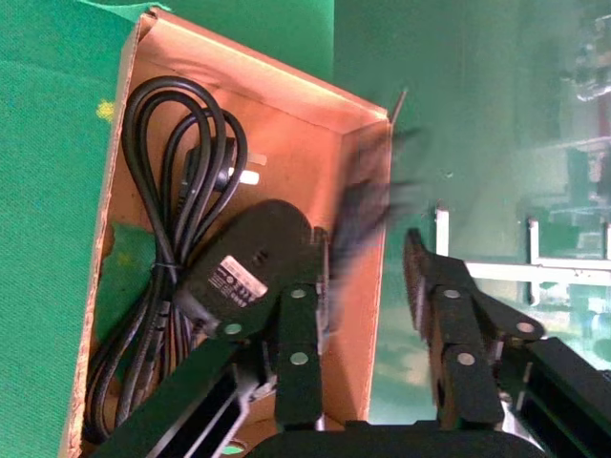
What's nearer the camera in this picture, the mouse @ 247,271 or the spot at 460,309?
Answer:
the spot at 460,309
Work out whether the spot at 269,75 or the spot at 367,273 is the more distant one.
Answer:
the spot at 367,273
For the log: distance between the spot at 466,333 and the mouse @ 247,271 (centimeters)?
Answer:
17.5 cm
